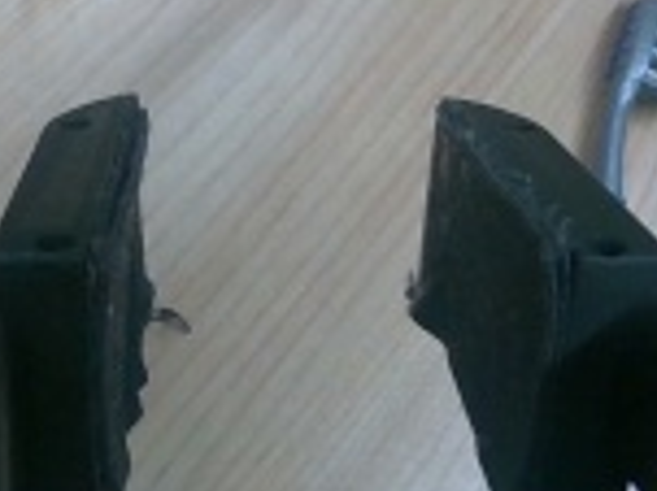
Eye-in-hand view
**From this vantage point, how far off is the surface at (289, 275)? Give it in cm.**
20.5

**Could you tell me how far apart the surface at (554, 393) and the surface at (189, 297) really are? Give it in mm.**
128

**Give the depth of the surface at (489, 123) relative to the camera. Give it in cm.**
10.1

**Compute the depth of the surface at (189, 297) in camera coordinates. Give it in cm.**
20.1

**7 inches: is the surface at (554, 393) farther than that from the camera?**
no

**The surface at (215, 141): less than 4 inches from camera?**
no

